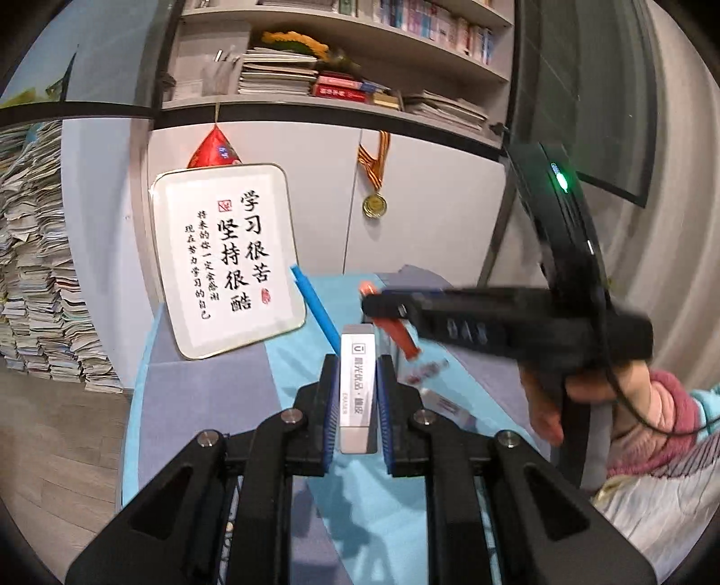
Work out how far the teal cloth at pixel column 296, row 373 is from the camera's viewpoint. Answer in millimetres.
about 318 millimetres
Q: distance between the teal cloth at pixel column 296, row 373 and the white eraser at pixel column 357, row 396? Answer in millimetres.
about 226 millimetres
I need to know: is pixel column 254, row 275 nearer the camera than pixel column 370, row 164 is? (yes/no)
yes
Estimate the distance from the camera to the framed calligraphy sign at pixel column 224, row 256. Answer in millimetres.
about 317 millimetres
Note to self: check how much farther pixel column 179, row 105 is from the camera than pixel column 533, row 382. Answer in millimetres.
about 296 millimetres
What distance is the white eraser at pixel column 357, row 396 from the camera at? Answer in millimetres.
about 112 millimetres
